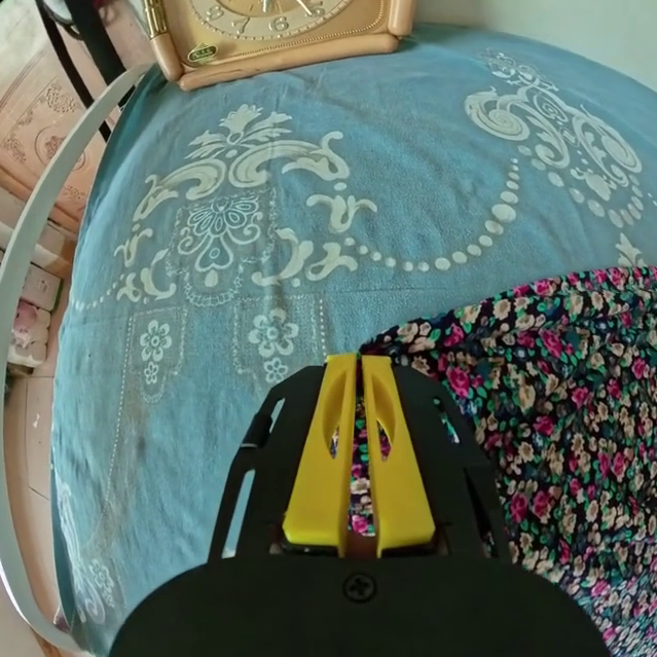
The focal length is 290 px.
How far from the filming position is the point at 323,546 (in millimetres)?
55

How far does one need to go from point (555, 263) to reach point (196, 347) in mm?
389

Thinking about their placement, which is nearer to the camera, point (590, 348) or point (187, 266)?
point (590, 348)

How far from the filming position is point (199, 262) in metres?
0.32

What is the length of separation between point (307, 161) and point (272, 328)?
21.8 centimetres

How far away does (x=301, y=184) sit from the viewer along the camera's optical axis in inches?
12.78

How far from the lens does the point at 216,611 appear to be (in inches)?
1.42

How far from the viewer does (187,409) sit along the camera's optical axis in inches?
10.56

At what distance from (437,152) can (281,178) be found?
193 mm

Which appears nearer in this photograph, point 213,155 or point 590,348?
point 590,348

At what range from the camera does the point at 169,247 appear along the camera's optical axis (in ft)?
1.10

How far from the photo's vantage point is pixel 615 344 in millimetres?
194

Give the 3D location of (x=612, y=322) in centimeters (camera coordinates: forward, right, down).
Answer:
(19.4, 27.1, -1.7)

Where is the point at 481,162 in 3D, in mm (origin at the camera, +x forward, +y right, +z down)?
(297, 180, -211)

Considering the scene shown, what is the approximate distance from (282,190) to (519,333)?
0.977ft

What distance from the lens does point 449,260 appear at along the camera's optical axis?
26.5cm

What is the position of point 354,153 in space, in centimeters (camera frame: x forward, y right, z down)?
(32.8, 2.7, -21.8)

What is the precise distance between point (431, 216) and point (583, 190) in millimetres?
232

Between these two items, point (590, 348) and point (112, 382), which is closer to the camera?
point (590, 348)

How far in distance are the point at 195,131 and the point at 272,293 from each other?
378mm

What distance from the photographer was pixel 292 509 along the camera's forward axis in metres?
0.06
